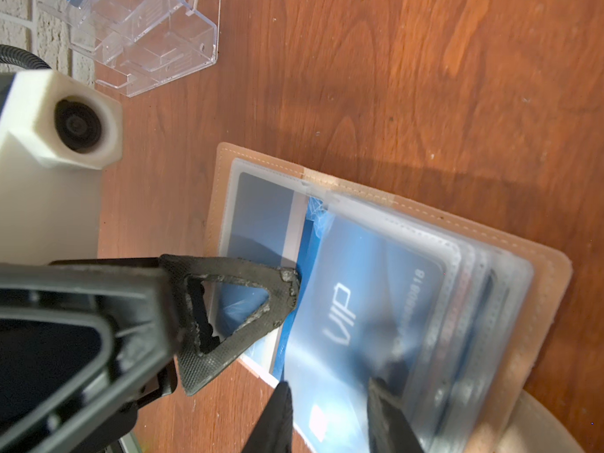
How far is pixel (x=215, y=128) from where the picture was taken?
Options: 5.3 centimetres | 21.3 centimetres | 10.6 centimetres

21.3 centimetres

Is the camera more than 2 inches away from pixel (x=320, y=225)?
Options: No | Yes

Yes

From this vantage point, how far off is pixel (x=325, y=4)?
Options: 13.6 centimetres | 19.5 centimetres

13.6 centimetres

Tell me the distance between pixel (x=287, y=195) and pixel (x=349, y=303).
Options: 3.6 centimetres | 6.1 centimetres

6.1 centimetres

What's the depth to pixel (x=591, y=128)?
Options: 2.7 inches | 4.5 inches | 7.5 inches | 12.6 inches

2.7 inches

